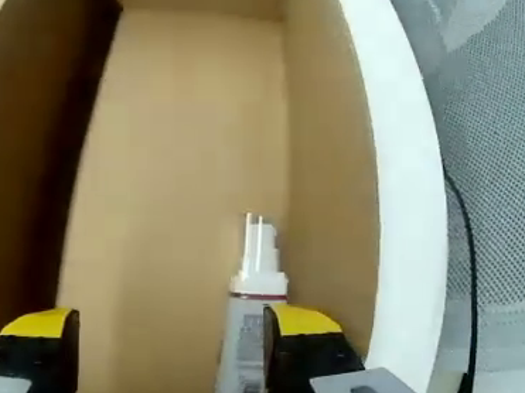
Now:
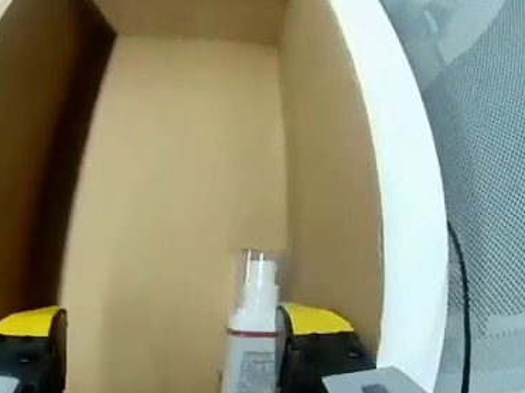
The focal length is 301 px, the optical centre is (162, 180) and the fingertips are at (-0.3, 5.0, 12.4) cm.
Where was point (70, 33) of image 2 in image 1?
[77, 7]
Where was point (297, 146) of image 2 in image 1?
[300, 117]
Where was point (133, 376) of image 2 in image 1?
[136, 341]
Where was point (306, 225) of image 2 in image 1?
[305, 199]
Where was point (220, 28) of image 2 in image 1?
[224, 4]
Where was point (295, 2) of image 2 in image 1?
out of view
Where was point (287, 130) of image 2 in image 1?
[290, 104]
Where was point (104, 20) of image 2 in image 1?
out of view
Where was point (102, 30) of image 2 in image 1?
[109, 4]
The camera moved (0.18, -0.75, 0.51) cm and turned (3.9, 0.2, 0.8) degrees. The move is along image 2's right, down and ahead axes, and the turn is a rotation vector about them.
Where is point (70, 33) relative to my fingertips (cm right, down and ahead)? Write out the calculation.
Match in image 1: (77, 7)
Lens distortion: too large to triangulate
Estimated depth ~ 17.7 cm
Right of the camera ~ -6.2 cm
Down from the camera ~ -9.9 cm
Offset = (right, down, depth) - fingertips = (-6.2, -9.9, 17.7) - (-0.3, 5.0, 12.4) = (-5.9, -14.9, 5.3) cm
Between the fingers? no
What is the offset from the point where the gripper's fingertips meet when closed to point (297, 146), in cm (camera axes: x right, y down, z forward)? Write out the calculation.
Match in image 1: (300, 117)
Lens distortion: too large to triangulate
Estimated depth ~ 15.5 cm
Right of the camera ~ 7.5 cm
Down from the camera ~ -1.9 cm
Offset = (right, down, depth) - fingertips = (7.5, -1.9, 15.5) - (-0.3, 5.0, 12.4) = (7.8, -6.9, 3.1) cm
Between the fingers? no
